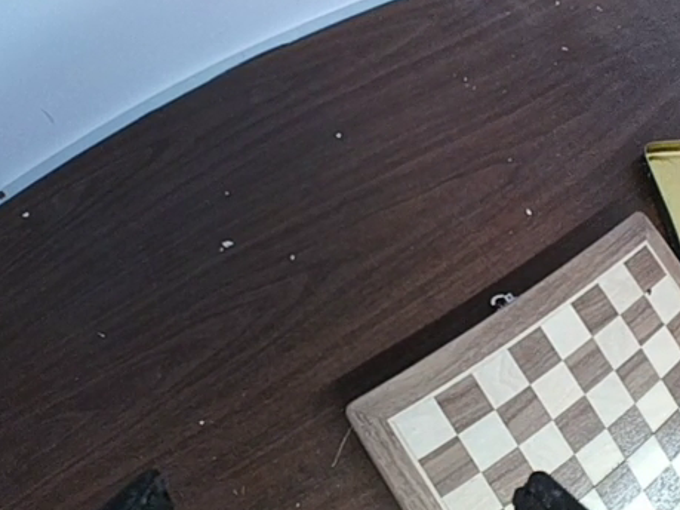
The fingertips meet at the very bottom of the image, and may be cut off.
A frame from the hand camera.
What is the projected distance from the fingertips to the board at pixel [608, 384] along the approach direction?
Approx. 18.2 cm.
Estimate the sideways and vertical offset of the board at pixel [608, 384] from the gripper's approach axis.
Right: 18.8 cm / down: 13.1 cm.
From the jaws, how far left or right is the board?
Right: 18.8 cm.
